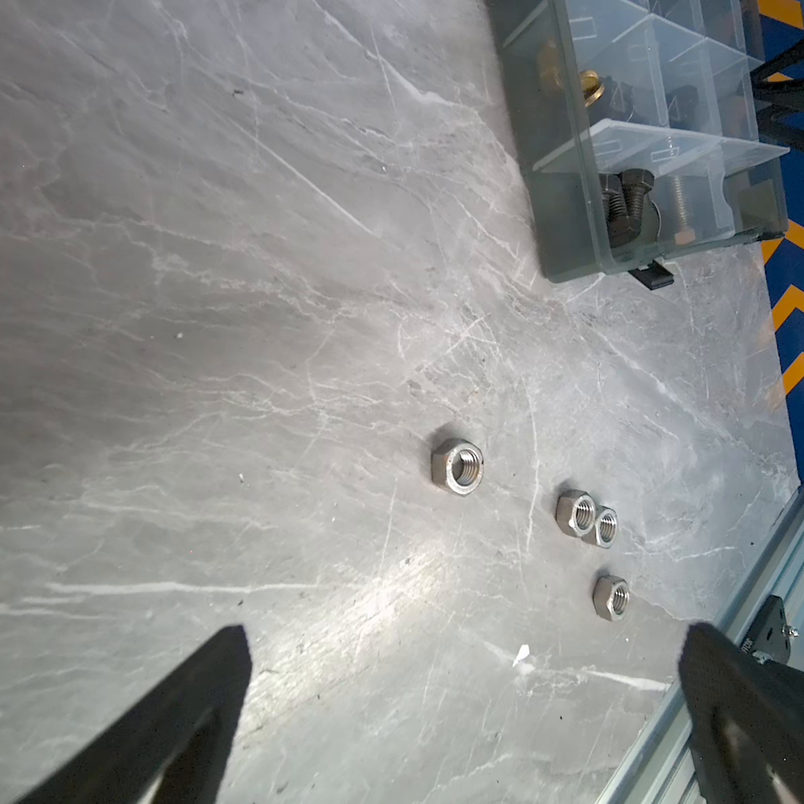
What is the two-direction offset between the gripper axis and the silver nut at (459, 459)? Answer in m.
0.005 to the left and 0.040 down

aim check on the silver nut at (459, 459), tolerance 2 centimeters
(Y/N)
N

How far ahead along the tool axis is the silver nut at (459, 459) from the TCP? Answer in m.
0.126

